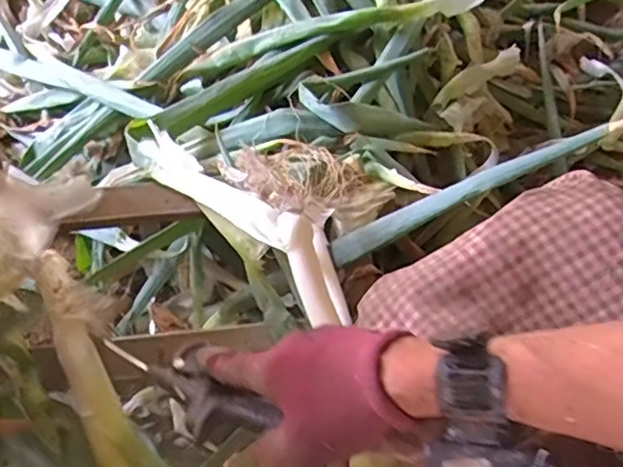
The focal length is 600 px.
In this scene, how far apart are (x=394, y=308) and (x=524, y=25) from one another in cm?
88.3

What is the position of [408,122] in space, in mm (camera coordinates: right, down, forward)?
(127, -145, 778)

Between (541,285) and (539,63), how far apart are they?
76.1cm

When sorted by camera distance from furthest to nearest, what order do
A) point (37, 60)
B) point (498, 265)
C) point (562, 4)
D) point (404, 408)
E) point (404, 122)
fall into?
point (562, 4), point (37, 60), point (404, 122), point (498, 265), point (404, 408)

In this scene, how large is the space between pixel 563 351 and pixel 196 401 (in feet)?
0.835

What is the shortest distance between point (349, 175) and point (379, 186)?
3.5 cm

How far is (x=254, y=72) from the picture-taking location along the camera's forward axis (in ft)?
2.586

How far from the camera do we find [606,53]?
111.8 cm

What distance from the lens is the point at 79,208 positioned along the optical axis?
546 millimetres

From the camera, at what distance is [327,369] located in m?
0.356

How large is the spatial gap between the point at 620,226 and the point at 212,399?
1.045 ft

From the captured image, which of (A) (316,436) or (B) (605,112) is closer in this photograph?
(A) (316,436)

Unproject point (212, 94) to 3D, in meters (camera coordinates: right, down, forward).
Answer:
(-0.122, -0.172, 0.745)

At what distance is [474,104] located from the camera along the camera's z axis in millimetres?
941

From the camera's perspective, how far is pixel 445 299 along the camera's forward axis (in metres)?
0.448

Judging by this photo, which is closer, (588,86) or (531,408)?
(531,408)

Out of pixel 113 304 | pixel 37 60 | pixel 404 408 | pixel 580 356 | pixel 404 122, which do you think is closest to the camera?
pixel 580 356

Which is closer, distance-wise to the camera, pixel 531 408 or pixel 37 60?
pixel 531 408

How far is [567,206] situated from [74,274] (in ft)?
2.304

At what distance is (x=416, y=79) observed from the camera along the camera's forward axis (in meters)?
0.869

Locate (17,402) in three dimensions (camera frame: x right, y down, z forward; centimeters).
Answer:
(-23.6, 13.6, 49.3)

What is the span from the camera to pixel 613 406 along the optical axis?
0.969ft

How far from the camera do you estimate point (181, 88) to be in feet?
2.852
